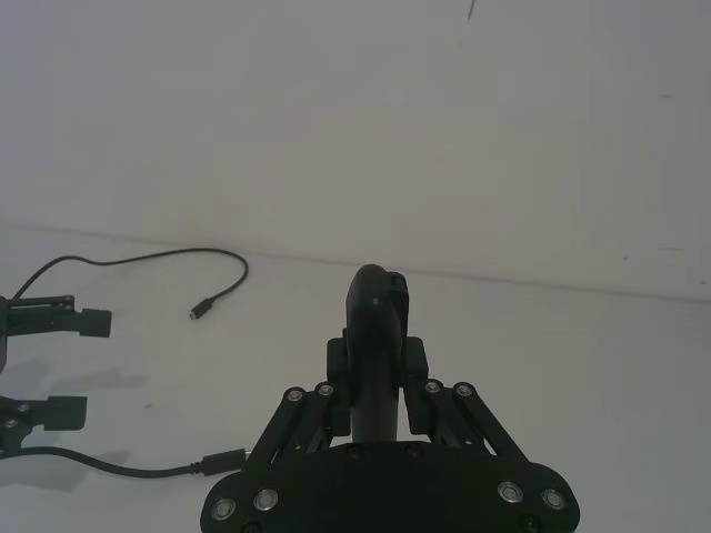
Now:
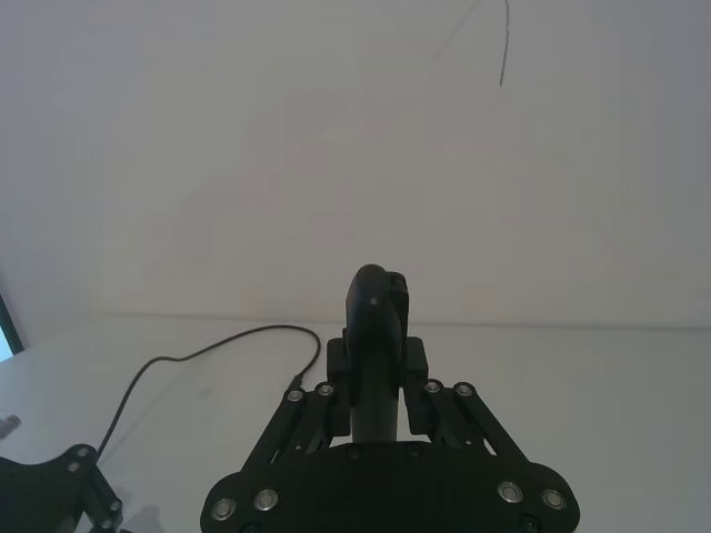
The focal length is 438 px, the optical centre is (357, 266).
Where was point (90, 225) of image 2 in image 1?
out of view
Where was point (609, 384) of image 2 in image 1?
[532, 334]
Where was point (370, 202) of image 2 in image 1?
[319, 127]
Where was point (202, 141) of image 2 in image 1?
[134, 31]
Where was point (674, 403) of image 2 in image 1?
[587, 354]
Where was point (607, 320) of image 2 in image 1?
[537, 275]
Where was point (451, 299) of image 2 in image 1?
[392, 240]
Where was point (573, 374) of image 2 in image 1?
[500, 322]
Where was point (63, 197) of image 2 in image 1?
out of view
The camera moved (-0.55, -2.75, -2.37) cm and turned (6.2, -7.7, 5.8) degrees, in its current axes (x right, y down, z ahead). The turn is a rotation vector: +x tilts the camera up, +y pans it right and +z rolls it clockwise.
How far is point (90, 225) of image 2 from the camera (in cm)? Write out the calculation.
In image 1: out of view, so can't triangulate
Depth by eye ≈ 76.1 cm
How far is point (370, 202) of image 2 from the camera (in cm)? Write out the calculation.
In image 1: (319, 127)
Lens distortion: small
Without the rotation = (319, 127) rotated by (-6.2, 7.7, -5.8) degrees = (367, 180)
Shift in y = 180 - 202 = -22 px
Pixels from centre = 180 - 266 = -86 px
Depth = (focal length * move down - pixels from centre * move ahead) / shift = (438 * (-2.75) - (-86) * (-2.37)) / (-22) = (-1204.5 - 203.82) / (-22) = -1408.32 / (-22) = 64.0 cm
